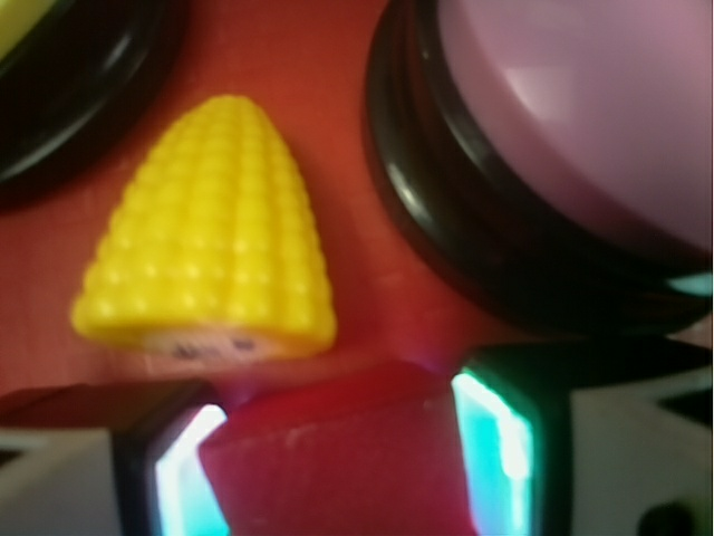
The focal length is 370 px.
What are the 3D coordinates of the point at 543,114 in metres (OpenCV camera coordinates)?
(0.029, -0.022, 0.050)

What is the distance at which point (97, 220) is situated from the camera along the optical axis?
87 mm

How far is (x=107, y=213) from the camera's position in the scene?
88mm

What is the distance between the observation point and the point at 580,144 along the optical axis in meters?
0.049

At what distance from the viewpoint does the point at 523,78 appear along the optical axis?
0.050 meters

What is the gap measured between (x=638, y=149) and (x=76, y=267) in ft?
0.371

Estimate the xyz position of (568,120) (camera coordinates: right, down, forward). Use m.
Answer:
(0.032, -0.021, 0.049)

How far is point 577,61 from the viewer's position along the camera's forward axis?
0.160 feet

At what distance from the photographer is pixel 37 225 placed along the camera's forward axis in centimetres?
8.7

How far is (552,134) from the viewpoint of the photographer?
0.049m

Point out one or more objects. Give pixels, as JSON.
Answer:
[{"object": "block", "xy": [335, 491]}]

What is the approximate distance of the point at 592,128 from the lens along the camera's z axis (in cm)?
4.8
